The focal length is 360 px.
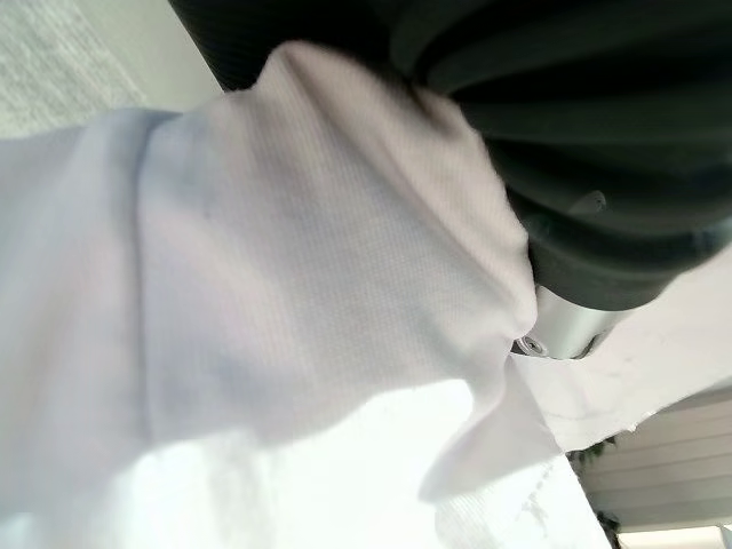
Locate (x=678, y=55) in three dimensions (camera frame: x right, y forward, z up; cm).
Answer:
(3.1, 3.6, 2.5)

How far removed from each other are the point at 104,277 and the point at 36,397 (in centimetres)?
3.3

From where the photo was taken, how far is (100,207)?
7.9 centimetres

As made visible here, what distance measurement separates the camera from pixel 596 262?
0.07 meters

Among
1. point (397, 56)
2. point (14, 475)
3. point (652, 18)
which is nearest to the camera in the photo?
point (652, 18)

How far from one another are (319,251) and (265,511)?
0.06 meters

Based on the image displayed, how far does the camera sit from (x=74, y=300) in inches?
3.25

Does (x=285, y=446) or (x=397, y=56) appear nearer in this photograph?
(x=397, y=56)

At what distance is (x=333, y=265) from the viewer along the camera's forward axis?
0.07m

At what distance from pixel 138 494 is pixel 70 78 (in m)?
0.98

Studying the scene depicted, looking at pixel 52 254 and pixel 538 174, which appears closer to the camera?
pixel 538 174

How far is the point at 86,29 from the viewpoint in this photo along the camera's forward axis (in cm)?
77.8

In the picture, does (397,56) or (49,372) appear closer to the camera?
(397,56)

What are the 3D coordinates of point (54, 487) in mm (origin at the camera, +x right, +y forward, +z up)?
(-73, 79, -44)

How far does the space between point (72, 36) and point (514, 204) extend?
1.10 m

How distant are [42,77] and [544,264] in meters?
0.99

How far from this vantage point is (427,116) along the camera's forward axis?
0.07 m

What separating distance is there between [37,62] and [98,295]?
3.090 feet

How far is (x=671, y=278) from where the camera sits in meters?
0.07

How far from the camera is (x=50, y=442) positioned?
8.1 cm

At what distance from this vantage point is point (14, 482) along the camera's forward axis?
3.12 inches

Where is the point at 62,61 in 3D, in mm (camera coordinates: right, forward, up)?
(-639, 706, 477)

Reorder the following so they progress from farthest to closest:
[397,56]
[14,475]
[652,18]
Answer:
[14,475] > [397,56] > [652,18]
